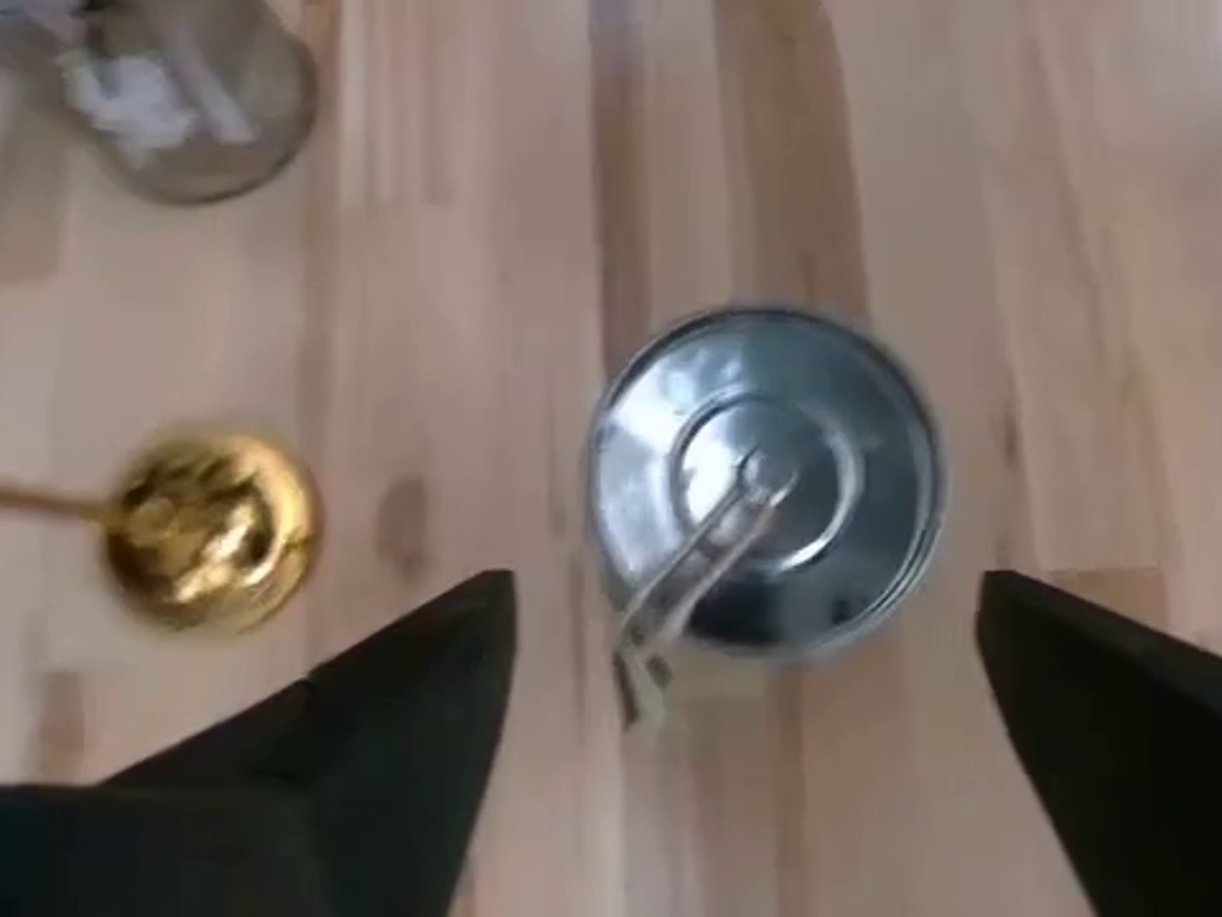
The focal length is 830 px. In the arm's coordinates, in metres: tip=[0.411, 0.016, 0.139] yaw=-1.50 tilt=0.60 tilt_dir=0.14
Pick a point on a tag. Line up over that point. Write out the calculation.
Tag: pixel (683, 574)
Going straight down, the gripper lands at: (755, 624)
Offset right in the picture: about -0.014 m
Offset up in the picture: about 0.009 m
Picture right, in the arm's axes = (cos(yaw), sin(yaw)) = (cos(-1.50), sin(-1.50)) = (0.071, -0.997)
Picture up, in the arm's axes = (-sin(yaw), cos(yaw)) = (0.997, 0.071)
Move = offset right * picture right + offset up * picture up = -0.014 * (0.071, -0.997) + 0.009 * (0.997, 0.071) = (0.008, 0.015) m
New position = tip + move = (0.411, 0.016) + (0.008, 0.015) = (0.419, 0.031) m
Distance to move = sqrt(0.008^2 + 0.015^2) = 0.017 m
Lined up before moving (within 0.02 m)? 0.017 < 0.02, so yes
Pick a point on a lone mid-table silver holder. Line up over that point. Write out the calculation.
Lone mid-table silver holder: pixel (765, 485)
Going straight down, the gripper lands at: (755, 624)
Offset right in the picture: about 0.003 m
Offset up in the picture: about 0.028 m
Picture right, in the arm's axes = (cos(yaw), sin(yaw)) = (cos(-1.50), sin(-1.50)) = (0.071, -0.997)
Picture up, in the arm's axes = (-sin(yaw), cos(yaw)) = (0.997, 0.071)
Move = offset right * picture right + offset up * picture up = 0.003 * (0.071, -0.997) + 0.028 * (0.997, 0.071) = (0.028, -0.001) m
New position = tip + move = (0.411, 0.016) + (0.028, -0.001) = (0.439, 0.015) m
Distance to move = sqrt(0.028^2 + (-0.001)^2) = 0.028 m
Lined up before moving (within 0.02 m)? 0.028 >= 0.02, so no
